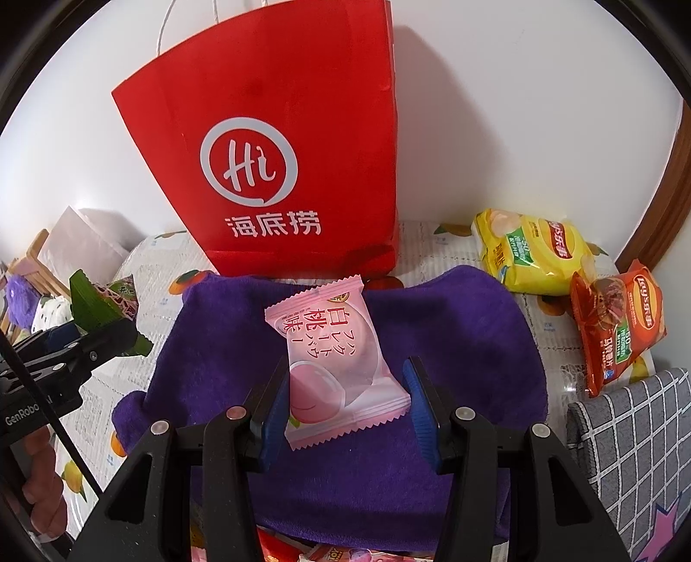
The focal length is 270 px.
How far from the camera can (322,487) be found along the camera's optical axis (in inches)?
6.64

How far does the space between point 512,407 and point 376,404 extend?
0.412ft

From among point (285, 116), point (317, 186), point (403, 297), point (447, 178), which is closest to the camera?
point (285, 116)

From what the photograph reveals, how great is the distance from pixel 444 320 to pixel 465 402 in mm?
75

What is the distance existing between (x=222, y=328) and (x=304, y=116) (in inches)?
8.54

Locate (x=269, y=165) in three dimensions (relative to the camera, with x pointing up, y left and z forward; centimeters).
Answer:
(9.6, 6.0, 17.6)

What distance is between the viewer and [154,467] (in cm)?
4.4

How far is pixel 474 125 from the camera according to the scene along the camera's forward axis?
0.23m

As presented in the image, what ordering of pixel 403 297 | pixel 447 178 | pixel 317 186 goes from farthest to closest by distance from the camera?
pixel 447 178 > pixel 403 297 > pixel 317 186

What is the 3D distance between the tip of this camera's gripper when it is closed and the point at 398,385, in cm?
3.1

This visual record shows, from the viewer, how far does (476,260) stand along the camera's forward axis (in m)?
0.30

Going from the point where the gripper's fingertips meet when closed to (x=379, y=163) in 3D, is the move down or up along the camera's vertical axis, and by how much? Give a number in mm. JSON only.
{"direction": "up", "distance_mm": 129}

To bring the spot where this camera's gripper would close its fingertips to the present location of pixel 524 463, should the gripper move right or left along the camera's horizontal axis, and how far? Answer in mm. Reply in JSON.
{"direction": "right", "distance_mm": 50}

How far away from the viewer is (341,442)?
190 mm

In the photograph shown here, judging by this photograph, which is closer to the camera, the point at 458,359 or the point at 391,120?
the point at 391,120

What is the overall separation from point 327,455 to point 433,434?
0.15m

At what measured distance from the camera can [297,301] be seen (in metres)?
0.13

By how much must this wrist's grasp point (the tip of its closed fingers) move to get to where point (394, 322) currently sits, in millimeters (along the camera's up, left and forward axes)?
(10, -38, 111)

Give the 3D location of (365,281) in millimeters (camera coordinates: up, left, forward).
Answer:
(14, -16, 293)

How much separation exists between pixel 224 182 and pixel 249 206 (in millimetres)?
33

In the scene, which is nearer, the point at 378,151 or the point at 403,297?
the point at 378,151

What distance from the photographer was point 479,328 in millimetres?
212

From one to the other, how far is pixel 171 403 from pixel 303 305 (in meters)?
0.20

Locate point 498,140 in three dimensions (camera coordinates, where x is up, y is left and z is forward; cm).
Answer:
(17.5, -16.9, 23.3)

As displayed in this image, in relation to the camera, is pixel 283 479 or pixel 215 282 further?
pixel 215 282

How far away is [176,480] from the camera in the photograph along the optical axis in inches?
1.90

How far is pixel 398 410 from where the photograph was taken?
9.9 centimetres
